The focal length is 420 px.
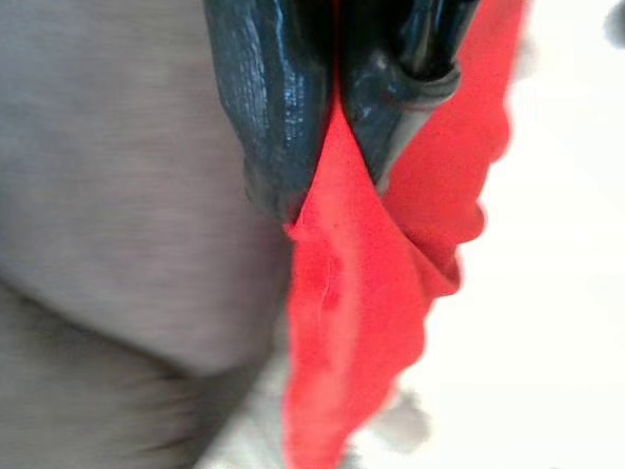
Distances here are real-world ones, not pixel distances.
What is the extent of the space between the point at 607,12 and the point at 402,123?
0.636 metres

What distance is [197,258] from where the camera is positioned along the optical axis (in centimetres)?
37.3

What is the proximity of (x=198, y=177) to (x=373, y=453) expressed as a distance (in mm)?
792

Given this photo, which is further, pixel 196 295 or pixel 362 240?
pixel 196 295

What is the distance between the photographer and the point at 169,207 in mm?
351

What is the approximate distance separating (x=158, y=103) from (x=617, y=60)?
56.0 centimetres

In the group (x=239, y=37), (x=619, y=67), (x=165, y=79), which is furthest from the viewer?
(x=619, y=67)

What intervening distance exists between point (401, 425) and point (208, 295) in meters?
0.633

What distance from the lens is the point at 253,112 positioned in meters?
0.061

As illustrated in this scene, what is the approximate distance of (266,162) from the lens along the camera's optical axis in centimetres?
6.6

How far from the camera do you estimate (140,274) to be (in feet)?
1.256

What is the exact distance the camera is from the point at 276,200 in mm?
70

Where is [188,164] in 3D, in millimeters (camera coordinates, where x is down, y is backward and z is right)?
(-56, -337, -100)

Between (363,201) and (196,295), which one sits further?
(196,295)

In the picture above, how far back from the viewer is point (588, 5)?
1.732 ft

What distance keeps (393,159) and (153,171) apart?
0.311m

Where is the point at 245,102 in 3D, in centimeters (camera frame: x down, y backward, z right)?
(-1.9, -6.1, -1.0)

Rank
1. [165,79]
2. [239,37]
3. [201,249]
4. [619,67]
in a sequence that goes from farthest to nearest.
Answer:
[619,67]
[201,249]
[165,79]
[239,37]

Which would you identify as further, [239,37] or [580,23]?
[580,23]

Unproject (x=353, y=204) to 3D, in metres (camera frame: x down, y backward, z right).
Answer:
(-0.005, -0.069, 0.007)

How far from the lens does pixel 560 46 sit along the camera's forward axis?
55.0 centimetres

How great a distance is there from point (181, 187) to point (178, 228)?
0.124 feet

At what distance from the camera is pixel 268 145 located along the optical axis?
0.063 metres
